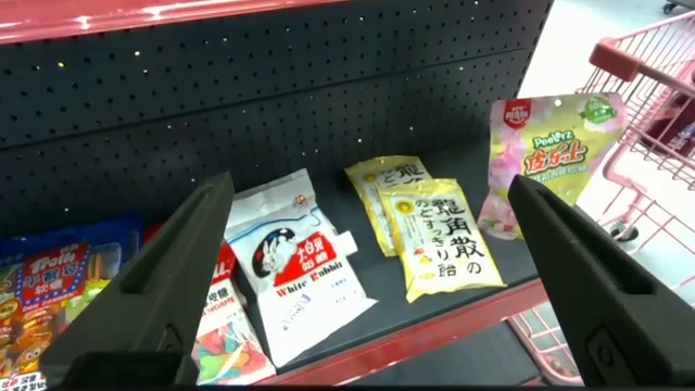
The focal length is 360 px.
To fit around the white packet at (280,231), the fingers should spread twelve centimetres.
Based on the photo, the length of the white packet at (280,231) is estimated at twenty-two centimetres.
